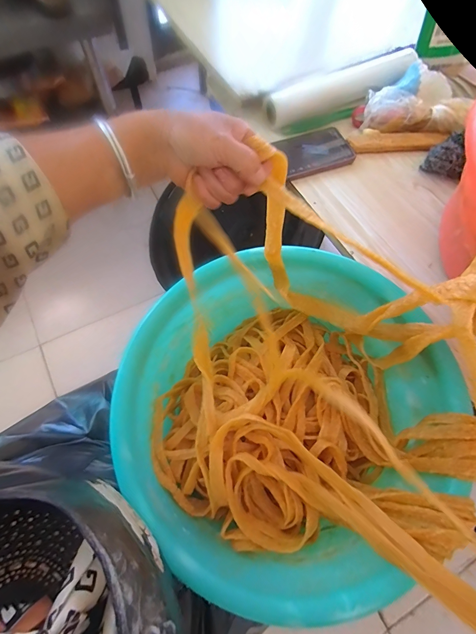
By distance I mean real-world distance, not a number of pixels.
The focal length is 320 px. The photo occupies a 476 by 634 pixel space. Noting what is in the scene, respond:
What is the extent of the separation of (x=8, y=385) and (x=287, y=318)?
112.2 centimetres

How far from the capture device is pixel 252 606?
1.062 feet

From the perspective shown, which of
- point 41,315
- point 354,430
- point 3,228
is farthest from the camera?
point 41,315

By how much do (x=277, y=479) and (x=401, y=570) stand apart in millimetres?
150

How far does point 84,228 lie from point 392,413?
1.147m

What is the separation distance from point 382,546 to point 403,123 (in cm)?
62.1

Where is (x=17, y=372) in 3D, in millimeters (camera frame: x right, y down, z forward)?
(-796, 199, 1157)

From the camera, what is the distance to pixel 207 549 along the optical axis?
0.371m

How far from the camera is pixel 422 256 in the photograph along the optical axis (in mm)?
458

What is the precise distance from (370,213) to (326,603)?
1.626ft

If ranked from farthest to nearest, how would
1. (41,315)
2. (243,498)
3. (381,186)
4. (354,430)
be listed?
1. (41,315)
2. (381,186)
3. (354,430)
4. (243,498)

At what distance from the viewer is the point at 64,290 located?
1.268 meters

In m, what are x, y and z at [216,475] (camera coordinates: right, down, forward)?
(-0.026, 0.192, 0.387)

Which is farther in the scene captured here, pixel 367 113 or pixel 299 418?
pixel 367 113

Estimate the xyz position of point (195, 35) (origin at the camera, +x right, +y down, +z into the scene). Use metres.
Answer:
(-0.129, -0.860, 0.976)

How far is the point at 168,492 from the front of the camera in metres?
0.408

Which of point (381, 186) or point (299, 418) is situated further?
point (381, 186)

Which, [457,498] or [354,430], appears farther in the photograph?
[354,430]

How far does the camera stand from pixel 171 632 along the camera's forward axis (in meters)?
0.218

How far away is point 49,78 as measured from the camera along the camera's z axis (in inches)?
44.86

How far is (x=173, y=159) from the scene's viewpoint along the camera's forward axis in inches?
11.89

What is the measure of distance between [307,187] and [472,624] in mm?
535

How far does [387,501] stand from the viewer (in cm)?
37.7
